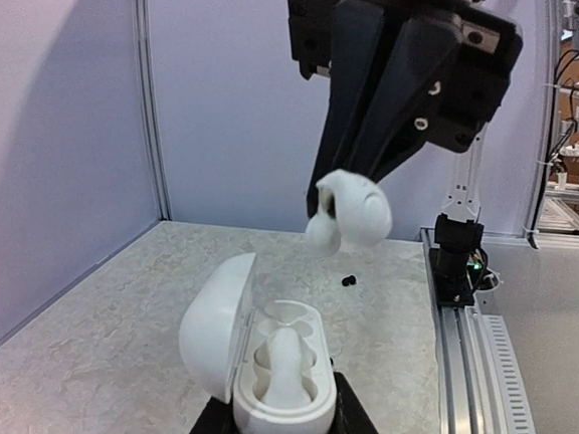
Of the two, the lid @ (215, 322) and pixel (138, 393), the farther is pixel (138, 393).
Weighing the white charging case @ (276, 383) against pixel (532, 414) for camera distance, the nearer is the white charging case @ (276, 383).
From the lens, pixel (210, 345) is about 68 millimetres away.
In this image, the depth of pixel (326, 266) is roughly 691 millimetres.
